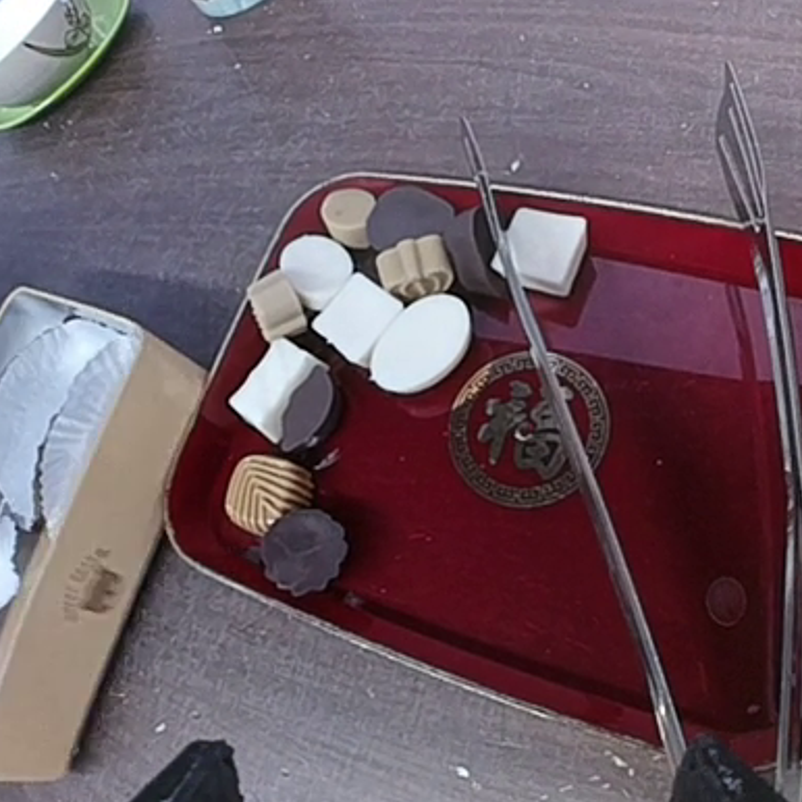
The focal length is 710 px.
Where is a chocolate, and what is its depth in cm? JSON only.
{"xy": [410, 210], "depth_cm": 26.2}
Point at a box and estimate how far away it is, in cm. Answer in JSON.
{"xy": [86, 568], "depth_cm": 22.9}
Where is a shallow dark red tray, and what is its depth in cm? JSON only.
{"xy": [487, 593], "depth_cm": 22.1}
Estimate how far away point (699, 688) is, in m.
0.19
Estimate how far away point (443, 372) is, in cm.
24.0
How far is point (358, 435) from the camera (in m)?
0.26
